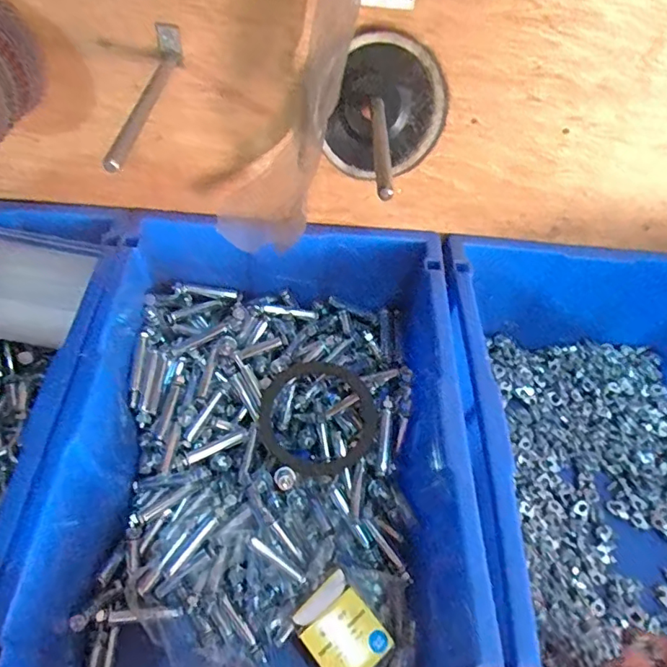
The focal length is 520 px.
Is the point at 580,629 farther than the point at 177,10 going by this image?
Yes

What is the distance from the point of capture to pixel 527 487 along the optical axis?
51.5 centimetres

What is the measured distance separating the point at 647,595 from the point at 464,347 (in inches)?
11.25

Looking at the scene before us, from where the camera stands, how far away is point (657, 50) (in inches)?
14.57

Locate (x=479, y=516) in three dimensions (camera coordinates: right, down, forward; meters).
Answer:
(0.099, 0.124, 0.355)

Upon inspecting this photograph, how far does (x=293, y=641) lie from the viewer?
0.420 meters

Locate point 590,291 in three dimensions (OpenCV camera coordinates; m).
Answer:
(0.268, -0.044, 0.552)

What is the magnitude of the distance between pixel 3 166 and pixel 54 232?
68 millimetres

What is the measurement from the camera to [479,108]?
404 mm

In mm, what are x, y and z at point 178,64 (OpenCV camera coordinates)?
(-114, -198, 379)

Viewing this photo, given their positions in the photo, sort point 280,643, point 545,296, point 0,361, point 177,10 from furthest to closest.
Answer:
point 545,296
point 0,361
point 280,643
point 177,10

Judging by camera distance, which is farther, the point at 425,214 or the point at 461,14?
the point at 425,214

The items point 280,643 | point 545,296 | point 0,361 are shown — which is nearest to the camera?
point 280,643

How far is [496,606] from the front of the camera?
32.0cm

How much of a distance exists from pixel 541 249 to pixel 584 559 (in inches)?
11.44

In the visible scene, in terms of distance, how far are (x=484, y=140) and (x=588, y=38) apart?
0.310 ft

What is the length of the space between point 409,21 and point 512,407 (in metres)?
0.391

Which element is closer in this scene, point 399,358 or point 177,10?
point 177,10

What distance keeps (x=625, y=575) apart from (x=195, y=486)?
399 millimetres

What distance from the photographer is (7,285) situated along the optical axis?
489 millimetres

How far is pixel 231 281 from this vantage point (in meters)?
0.534

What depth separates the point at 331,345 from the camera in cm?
52.5

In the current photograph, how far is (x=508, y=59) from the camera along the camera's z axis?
0.375m
